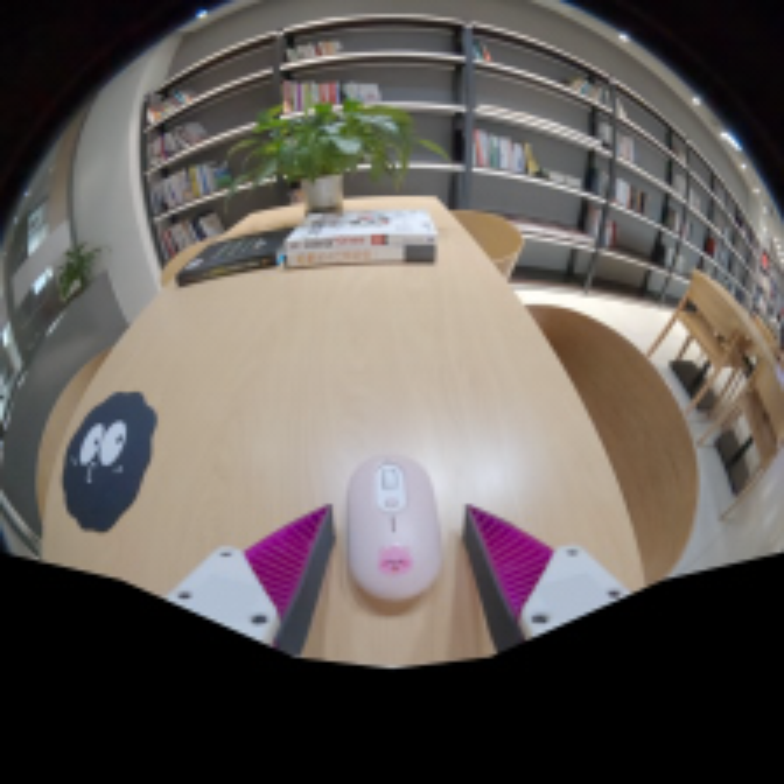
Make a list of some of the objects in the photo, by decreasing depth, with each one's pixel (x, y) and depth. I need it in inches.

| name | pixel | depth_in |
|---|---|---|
| wooden chair | [498, 239] | 31.7 |
| black book | [264, 250] | 20.1 |
| thick white book | [376, 229] | 19.3 |
| thick white book | [379, 253] | 19.3 |
| wooden table | [267, 386] | 11.7 |
| pink computer mouse | [393, 526] | 6.6 |

